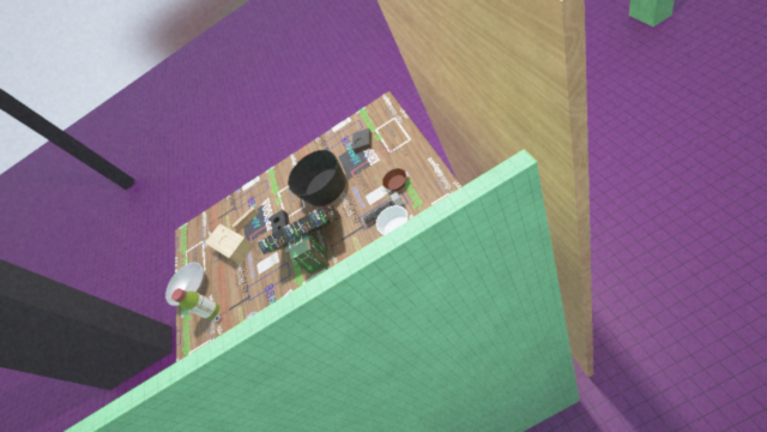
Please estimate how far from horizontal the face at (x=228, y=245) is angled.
2 deg
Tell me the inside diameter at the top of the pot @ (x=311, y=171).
0.142 meters
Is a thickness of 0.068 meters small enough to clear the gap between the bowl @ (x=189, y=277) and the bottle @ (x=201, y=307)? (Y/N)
N
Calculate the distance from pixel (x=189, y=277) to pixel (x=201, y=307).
0.178 meters
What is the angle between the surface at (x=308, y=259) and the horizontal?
90 deg
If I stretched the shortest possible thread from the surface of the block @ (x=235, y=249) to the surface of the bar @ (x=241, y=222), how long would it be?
0.011 meters
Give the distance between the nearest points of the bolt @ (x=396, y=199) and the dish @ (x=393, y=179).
0.012 meters
